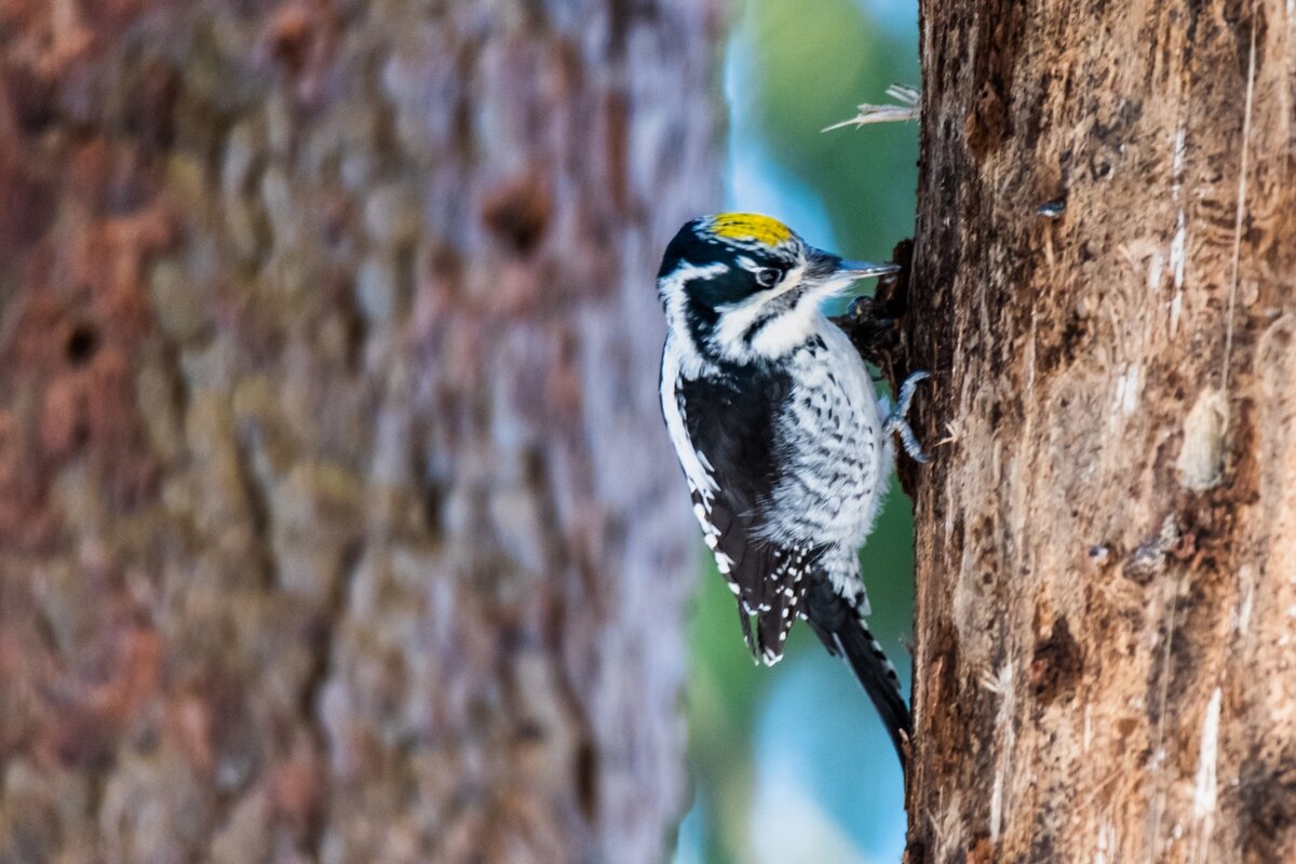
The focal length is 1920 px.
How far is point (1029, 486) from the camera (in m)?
0.502
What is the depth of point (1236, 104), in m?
0.476
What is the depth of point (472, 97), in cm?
45.4
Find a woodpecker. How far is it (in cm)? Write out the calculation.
Pixel: (782, 434)
Opposite edges: (727, 213), (902, 760)
Size in pixels = √((902 − 727)² + (760 − 213)²) = 574 px
Real size ≈ 19.5 cm
Distance = focal length × real size / size in pixels = 1920 × 19.5 / 574 = 65.2 cm
